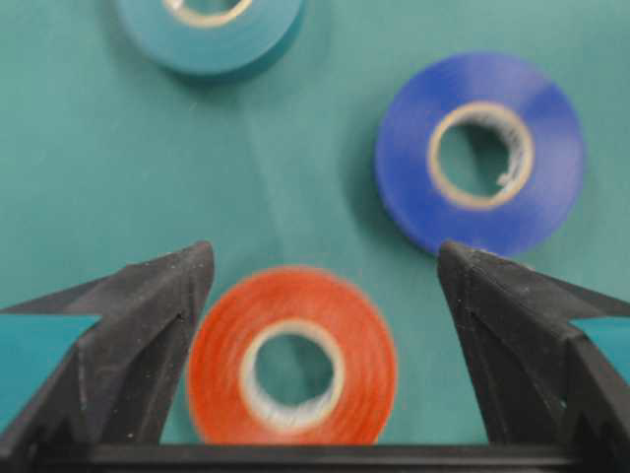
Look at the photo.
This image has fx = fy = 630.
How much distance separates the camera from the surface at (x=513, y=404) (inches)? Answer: 4.9 in
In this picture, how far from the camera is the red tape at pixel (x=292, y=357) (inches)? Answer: 9.4 in
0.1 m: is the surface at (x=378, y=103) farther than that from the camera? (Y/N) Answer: Y
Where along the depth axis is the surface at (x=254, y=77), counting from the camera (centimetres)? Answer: 24.7 cm
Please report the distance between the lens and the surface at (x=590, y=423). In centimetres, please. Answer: 8.7 cm
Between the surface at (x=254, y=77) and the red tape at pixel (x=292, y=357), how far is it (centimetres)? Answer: 11.0 cm
